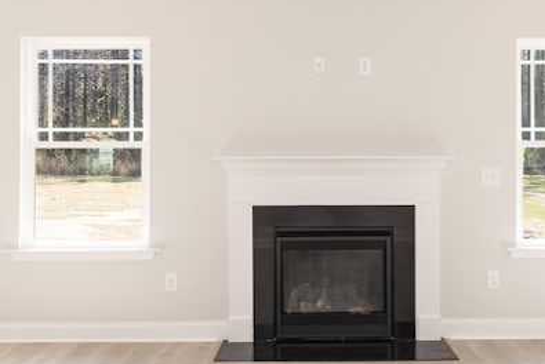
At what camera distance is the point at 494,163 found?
14.5 ft

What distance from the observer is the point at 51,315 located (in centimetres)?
463

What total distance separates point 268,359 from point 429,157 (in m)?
1.57

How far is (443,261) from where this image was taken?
4453 mm

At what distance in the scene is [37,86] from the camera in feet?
15.4

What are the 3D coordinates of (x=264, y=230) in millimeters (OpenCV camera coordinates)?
(-50, 315, 4407)

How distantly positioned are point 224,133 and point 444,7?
5.55 feet

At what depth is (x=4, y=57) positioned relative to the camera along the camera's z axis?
4599 mm

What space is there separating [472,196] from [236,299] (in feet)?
5.56

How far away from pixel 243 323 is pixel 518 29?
2648 mm

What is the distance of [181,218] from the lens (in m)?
4.55

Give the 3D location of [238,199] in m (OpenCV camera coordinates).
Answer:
(-0.22, 0.11, 4.39)

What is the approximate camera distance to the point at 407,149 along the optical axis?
4291mm

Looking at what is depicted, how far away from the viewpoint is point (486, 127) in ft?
14.5

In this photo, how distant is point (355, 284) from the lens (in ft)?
14.6

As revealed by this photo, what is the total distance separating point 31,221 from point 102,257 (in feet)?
1.85

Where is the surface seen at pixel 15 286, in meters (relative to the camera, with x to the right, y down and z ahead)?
(-1.67, 0.68, 4.63)

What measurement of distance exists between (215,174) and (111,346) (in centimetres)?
127
